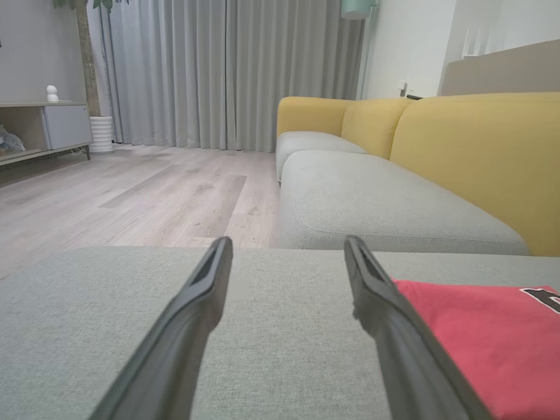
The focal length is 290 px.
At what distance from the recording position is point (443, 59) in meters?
1.640

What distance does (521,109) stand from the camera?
762mm

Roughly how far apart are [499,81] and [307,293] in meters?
1.473

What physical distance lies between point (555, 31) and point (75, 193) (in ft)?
8.660

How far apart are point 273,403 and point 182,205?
1564 millimetres

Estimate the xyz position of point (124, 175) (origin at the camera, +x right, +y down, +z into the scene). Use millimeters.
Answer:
(-1183, -265, 2188)

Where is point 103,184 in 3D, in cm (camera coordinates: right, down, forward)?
(-118.5, -17.1, 192.4)

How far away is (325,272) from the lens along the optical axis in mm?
356

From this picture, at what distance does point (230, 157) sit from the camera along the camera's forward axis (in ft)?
10.212

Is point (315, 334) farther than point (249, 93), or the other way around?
point (249, 93)

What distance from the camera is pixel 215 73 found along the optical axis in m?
3.370

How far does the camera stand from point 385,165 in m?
1.230

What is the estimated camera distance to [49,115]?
2.079 metres

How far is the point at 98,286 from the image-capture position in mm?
315

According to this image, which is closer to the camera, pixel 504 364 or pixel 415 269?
pixel 504 364

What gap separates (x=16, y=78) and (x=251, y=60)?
218.5 cm
